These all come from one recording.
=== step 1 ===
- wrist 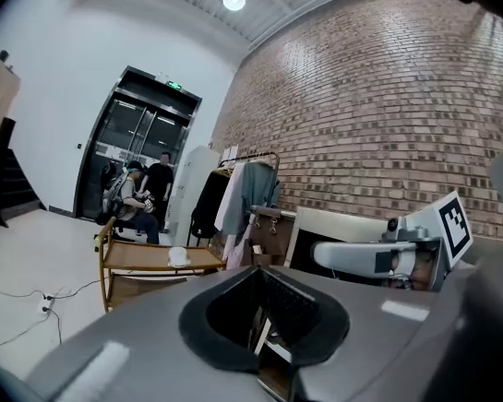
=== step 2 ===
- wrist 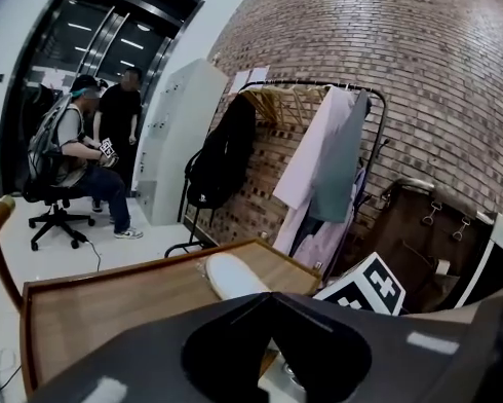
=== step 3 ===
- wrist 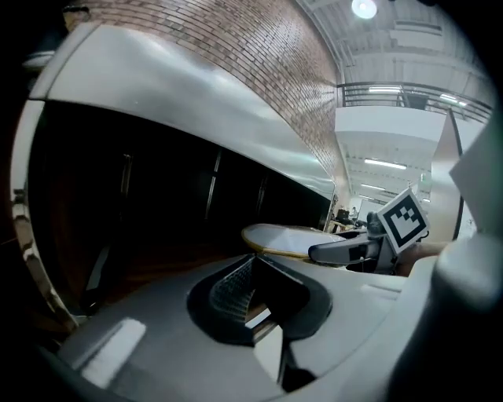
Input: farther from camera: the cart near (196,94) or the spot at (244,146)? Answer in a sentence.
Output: In terms of distance to the camera, between the cart near (196,94) and the spot at (244,146) the larger belongs to the spot at (244,146).
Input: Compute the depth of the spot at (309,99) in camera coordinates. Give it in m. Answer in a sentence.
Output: Along the camera's viewing axis, the spot at (309,99) is 1.111 m out.
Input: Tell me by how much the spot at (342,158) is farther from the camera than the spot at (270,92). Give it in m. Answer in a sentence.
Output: The range offset of the spot at (342,158) beyond the spot at (270,92) is 2.009 m.
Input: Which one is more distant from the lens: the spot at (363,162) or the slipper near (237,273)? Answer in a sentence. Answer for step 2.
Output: Given the spot at (363,162) and the slipper near (237,273), the farther one from the lens is the spot at (363,162).
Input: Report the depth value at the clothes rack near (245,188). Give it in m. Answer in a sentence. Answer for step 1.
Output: By my estimate, the clothes rack near (245,188) is 0.976 m from the camera.
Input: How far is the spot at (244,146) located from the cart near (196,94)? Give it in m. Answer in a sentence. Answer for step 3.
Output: From the spot at (244,146) to the cart near (196,94) it is 0.069 m.
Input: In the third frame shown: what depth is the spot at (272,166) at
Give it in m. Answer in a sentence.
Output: The spot at (272,166) appears at a camera distance of 0.162 m.
